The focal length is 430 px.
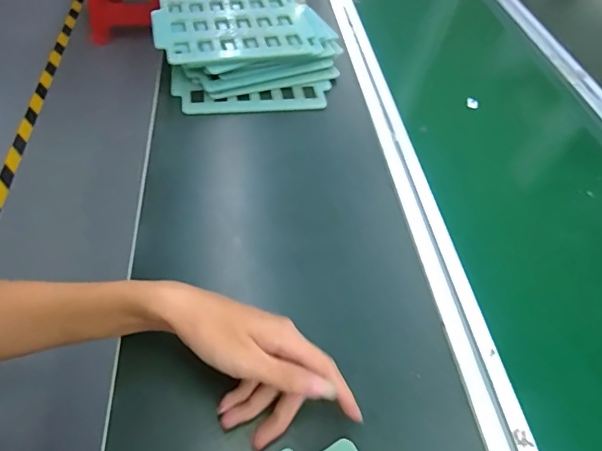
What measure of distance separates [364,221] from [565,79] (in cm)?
42.4

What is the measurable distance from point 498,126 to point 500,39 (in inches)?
9.74

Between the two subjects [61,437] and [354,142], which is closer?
[354,142]

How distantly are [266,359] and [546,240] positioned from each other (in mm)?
1036

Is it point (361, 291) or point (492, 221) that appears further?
point (492, 221)

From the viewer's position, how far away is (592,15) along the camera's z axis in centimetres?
115.6

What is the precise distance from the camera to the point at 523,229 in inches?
46.05

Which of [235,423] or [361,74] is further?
[361,74]

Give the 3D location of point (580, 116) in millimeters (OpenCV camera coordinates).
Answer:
(701, -280, 1105)

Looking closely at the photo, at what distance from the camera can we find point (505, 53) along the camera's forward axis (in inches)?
47.84

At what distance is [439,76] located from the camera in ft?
4.459

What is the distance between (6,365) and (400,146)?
1.018 metres

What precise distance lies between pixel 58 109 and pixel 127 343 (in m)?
1.619

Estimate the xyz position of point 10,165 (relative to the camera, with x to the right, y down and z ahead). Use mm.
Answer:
(-951, -199, 1332)

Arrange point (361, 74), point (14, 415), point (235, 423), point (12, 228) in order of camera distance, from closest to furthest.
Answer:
point (235, 423) → point (361, 74) → point (14, 415) → point (12, 228)

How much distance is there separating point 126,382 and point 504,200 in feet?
3.721

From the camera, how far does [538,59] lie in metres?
1.161

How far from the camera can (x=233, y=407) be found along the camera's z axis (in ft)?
1.132

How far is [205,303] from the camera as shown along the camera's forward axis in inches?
12.73

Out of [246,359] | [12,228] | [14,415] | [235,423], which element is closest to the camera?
[246,359]

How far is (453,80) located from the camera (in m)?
1.322

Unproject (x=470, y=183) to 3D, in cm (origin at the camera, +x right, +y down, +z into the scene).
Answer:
(49.7, -13.0, 129.3)

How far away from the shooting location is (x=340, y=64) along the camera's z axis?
630mm
